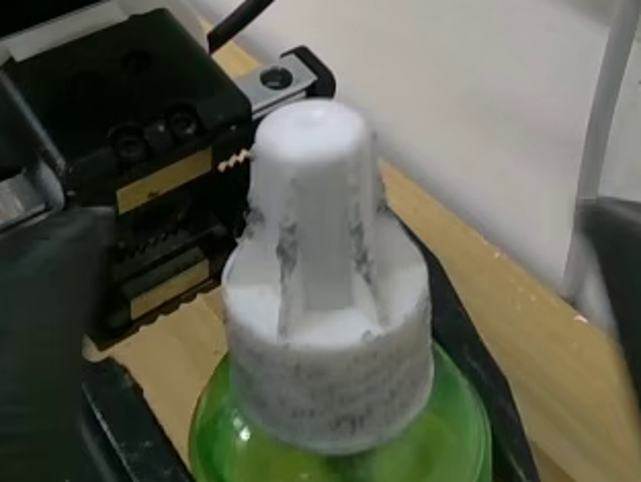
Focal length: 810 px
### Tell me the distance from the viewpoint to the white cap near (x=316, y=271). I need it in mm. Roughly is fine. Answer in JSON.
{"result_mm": 98}

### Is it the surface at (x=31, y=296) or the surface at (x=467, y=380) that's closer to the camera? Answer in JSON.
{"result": "surface at (x=31, y=296)"}

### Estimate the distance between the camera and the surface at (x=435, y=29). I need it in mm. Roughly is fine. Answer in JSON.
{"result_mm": 313}

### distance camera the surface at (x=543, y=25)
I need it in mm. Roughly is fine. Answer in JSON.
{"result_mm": 263}

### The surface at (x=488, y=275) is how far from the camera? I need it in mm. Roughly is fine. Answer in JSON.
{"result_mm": 342}

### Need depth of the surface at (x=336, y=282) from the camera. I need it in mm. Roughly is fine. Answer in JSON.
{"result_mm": 98}

